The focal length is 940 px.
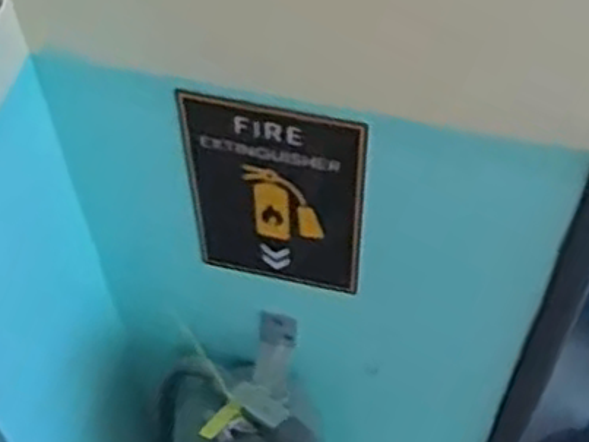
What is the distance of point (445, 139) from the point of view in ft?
3.947

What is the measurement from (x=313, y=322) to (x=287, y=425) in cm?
56.8

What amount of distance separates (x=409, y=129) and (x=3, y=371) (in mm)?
653

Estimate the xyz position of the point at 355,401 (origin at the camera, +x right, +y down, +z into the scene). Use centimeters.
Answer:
(8.7, 25.5, 131.1)

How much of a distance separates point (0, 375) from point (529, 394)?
1.408 feet

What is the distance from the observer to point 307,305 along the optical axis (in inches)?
50.76

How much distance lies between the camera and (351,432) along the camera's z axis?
4.365 feet

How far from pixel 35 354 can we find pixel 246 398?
17.5 centimetres

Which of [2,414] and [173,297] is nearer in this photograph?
[2,414]

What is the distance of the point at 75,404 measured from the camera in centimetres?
82.6

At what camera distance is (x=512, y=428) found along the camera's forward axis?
814mm

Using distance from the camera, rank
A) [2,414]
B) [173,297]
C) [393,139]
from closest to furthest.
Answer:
[2,414] → [173,297] → [393,139]

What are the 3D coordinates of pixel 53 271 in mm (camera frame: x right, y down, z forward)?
(-190, 40, 740)

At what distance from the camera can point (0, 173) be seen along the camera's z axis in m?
0.626

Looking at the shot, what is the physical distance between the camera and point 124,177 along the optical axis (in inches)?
30.48

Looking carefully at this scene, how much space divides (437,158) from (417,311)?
20.7 cm

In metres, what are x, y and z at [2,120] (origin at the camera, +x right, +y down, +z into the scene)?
(-0.184, -0.062, 0.605)

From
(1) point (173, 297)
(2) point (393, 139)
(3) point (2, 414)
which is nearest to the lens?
(3) point (2, 414)

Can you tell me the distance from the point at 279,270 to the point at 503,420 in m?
0.256

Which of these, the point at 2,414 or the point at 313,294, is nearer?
the point at 2,414

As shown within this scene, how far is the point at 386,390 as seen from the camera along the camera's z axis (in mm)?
1296

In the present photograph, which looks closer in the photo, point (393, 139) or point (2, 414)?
point (2, 414)

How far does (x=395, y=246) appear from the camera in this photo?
4.095 ft
